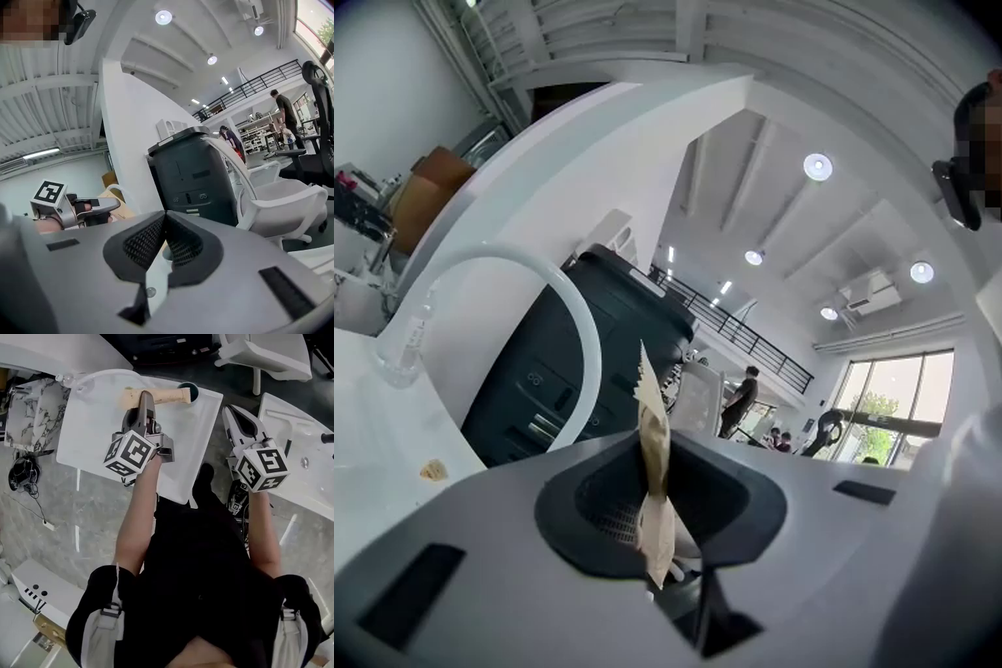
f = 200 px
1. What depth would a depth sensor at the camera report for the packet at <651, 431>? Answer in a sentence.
The depth is 9 cm.
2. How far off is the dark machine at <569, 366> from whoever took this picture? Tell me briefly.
Close to 56 cm.
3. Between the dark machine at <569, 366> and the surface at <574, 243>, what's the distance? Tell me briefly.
Roughly 38 cm in a straight line.
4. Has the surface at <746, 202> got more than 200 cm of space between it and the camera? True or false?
True.
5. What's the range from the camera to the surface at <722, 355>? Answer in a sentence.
I'd estimate 565 cm.
